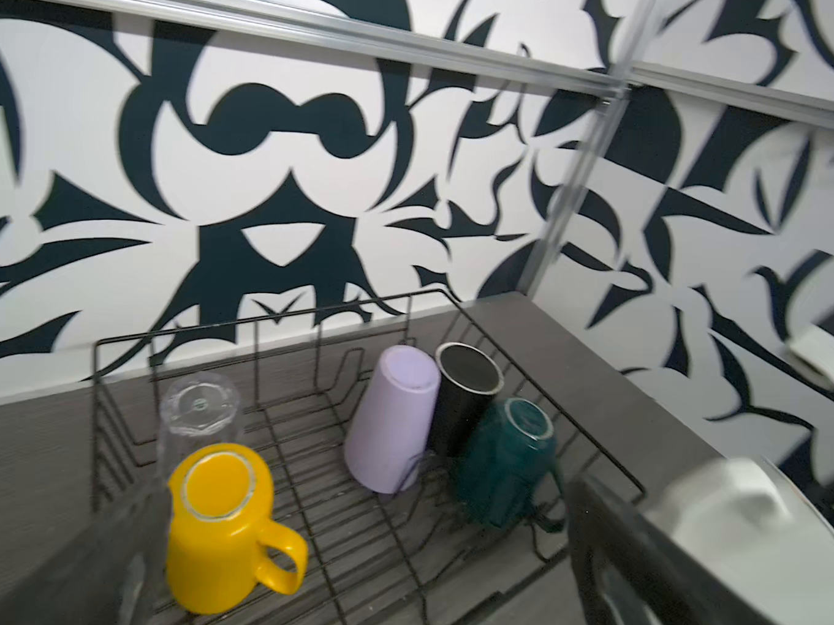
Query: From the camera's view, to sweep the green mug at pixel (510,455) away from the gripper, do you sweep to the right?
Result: yes
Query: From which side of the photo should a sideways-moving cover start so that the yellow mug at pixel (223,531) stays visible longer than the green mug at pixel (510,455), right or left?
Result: right
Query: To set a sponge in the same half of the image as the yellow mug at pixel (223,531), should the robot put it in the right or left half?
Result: left
